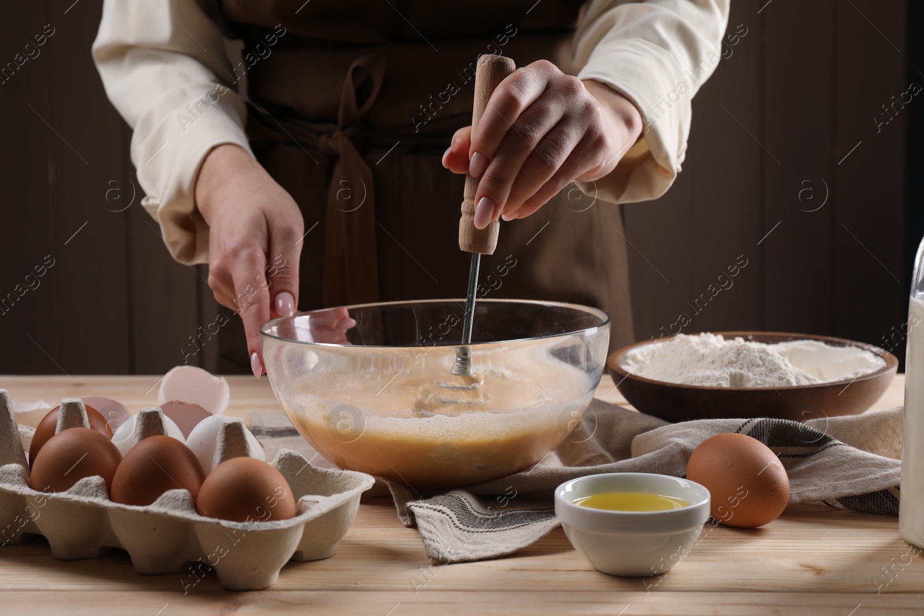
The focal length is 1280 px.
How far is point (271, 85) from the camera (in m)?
1.226
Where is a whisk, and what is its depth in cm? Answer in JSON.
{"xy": [475, 246], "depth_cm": 84.2}
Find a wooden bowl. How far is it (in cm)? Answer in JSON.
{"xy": [753, 398], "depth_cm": 91.3}
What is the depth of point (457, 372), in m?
0.814
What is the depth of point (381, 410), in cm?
82.3
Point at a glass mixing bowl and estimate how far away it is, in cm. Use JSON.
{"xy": [418, 394], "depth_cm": 83.2}
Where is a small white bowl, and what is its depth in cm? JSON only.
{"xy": [633, 528], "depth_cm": 68.9}
